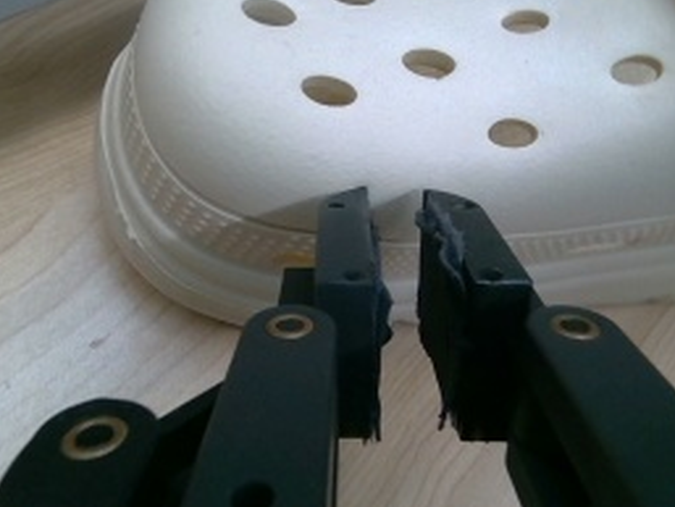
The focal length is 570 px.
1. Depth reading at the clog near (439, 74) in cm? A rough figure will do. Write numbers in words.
Eleven centimetres.
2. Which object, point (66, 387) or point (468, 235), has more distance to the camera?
Point (66, 387).
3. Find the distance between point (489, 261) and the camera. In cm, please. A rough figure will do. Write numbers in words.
Eight centimetres.
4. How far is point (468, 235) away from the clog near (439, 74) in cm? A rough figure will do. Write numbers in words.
Four centimetres.
